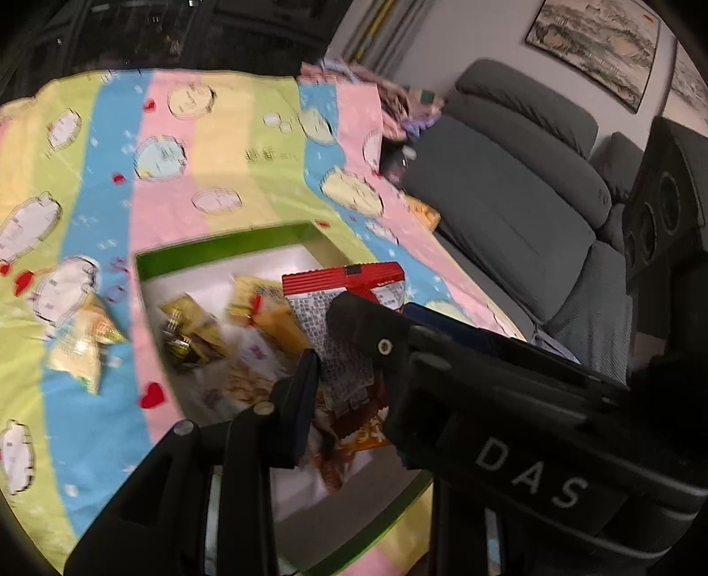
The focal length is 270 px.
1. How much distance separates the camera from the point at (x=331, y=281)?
Approximately 0.125 meters
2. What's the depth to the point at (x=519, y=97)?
Approximately 0.634 meters
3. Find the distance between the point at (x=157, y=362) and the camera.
Approximately 0.191 meters
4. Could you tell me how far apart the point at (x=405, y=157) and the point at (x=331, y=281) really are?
Approximately 0.669 meters
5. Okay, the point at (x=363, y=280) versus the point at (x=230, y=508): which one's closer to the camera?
The point at (x=230, y=508)
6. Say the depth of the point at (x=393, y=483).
Approximately 0.193 meters
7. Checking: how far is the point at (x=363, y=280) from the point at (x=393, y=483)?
Approximately 0.188 meters
